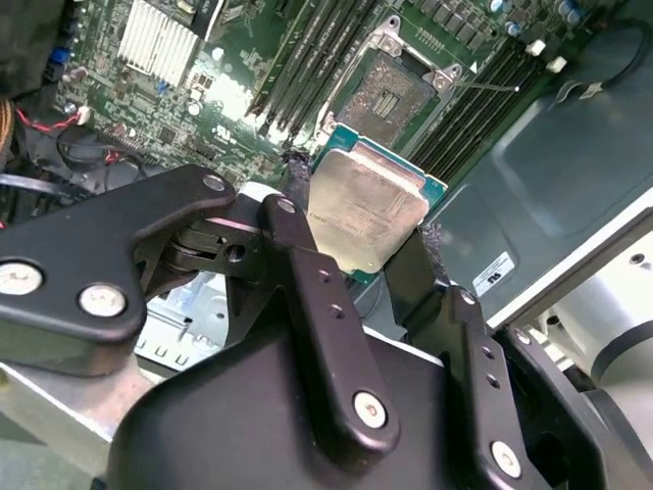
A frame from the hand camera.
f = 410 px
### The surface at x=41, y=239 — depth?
About 0.064 metres.

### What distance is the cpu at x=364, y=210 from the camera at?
That's 0.142 metres.

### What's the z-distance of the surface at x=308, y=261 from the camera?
Estimated at 0.089 metres.

